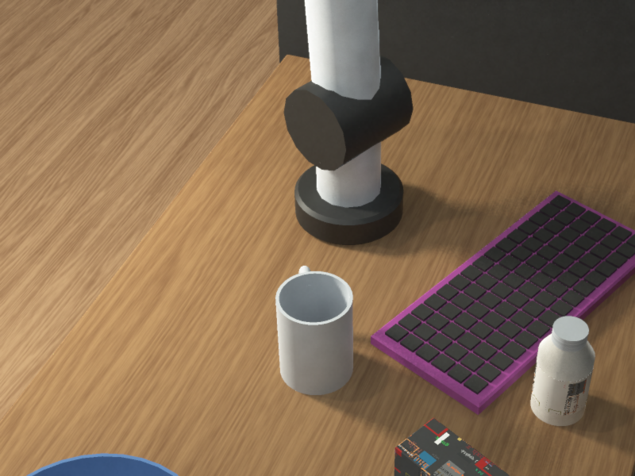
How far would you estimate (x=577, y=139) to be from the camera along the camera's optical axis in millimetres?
1348

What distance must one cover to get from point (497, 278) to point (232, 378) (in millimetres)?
283

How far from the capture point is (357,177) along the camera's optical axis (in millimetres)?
1183

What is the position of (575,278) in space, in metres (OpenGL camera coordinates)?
(0.255, -0.041, -1.144)

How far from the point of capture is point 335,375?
104.9cm

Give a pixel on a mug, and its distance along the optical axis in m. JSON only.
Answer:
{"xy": [316, 344], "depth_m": 1.015}

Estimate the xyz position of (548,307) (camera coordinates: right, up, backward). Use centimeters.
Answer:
(22.3, -6.7, -111.8)

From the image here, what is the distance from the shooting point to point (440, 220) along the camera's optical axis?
124.2cm

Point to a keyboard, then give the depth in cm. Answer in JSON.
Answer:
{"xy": [510, 300], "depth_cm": 112.3}

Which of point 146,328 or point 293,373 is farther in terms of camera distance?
point 146,328

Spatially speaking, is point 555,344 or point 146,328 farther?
point 146,328

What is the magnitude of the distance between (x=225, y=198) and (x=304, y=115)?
17.9 cm

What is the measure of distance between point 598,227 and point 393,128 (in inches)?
9.50

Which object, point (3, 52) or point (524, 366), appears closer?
point (524, 366)

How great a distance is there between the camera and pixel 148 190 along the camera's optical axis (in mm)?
2445

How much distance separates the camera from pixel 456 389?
1.04 m

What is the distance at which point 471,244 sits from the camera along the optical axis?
1.21m

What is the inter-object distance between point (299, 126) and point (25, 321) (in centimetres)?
115.7

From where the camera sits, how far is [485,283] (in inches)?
44.94
